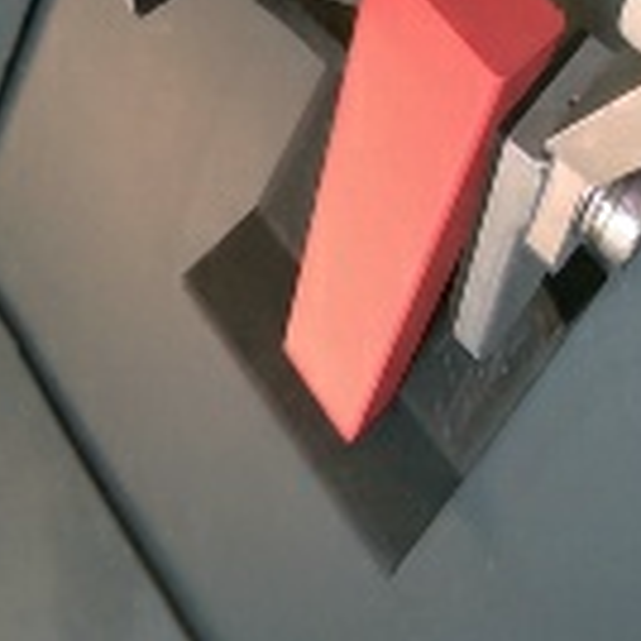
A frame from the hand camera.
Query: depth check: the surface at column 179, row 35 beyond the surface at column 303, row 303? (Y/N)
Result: Y
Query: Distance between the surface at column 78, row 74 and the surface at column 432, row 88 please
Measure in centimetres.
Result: About 25.0 centimetres
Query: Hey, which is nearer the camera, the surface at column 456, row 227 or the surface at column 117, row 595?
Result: The surface at column 456, row 227
